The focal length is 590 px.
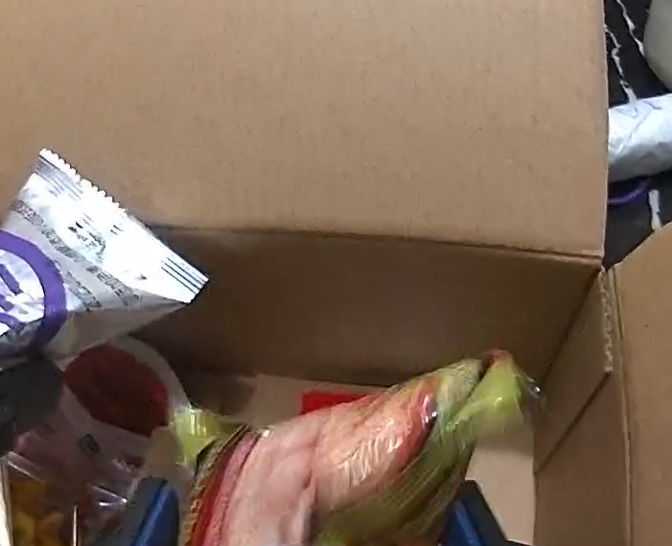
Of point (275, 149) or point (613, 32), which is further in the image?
point (613, 32)

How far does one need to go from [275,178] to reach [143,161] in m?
0.040

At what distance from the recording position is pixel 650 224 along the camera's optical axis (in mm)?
270

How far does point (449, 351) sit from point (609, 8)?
37.4 cm

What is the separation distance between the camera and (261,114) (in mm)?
157

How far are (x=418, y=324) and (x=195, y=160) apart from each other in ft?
0.273

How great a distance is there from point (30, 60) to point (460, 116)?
0.135 metres

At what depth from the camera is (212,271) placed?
176 mm

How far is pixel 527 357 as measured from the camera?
18.6 cm

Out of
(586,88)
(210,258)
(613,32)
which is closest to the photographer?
(586,88)

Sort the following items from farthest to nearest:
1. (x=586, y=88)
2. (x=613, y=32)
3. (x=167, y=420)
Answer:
(x=613, y=32)
(x=167, y=420)
(x=586, y=88)

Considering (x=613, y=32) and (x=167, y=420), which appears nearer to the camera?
(x=167, y=420)

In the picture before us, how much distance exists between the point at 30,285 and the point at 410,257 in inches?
3.93

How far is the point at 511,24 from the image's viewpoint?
144 millimetres

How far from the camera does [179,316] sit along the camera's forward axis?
0.649 feet

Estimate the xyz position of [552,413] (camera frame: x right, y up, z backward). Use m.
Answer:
(0.071, -0.044, -0.181)

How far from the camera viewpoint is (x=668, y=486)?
0.324 feet

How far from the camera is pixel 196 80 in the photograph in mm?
158

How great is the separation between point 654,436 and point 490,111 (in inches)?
3.50

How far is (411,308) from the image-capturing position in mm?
175

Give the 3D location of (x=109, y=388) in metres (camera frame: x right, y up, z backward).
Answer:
(-0.086, -0.043, -0.210)

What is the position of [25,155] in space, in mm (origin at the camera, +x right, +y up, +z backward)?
(-99, 40, -168)
